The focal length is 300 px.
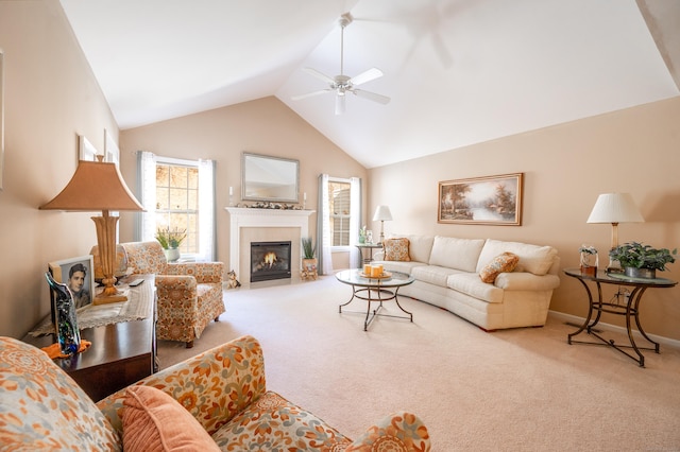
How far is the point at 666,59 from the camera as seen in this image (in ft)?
8.51

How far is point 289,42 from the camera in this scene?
11.3ft

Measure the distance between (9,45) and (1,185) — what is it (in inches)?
23.6

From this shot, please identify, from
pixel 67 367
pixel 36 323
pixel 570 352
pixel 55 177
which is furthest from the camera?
pixel 570 352

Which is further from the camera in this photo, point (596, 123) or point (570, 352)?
point (596, 123)

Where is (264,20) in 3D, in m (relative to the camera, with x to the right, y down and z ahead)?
(-0.68, -1.84, 2.67)

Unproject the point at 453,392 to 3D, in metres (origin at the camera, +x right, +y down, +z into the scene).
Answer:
(0.82, 1.21, 2.17)

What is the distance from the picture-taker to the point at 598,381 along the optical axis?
91.7 inches

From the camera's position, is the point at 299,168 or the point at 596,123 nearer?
the point at 596,123

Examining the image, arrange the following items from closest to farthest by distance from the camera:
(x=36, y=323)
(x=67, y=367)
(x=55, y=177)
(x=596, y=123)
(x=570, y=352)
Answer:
1. (x=67, y=367)
2. (x=36, y=323)
3. (x=55, y=177)
4. (x=570, y=352)
5. (x=596, y=123)

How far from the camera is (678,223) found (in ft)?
9.67

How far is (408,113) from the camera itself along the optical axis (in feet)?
15.3

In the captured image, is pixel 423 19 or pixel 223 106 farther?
pixel 223 106

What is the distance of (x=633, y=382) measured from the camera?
91.4 inches

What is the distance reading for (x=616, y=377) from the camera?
240 centimetres

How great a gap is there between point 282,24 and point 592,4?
272 centimetres

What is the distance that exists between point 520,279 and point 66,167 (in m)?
4.18

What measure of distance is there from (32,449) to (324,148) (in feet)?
20.4

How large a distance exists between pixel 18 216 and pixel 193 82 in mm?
2640

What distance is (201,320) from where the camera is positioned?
9.77ft

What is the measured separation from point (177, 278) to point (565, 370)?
3.45 meters

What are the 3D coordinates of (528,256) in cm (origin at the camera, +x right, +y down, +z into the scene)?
(225, 36, 357)

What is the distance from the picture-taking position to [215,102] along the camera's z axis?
15.3 feet
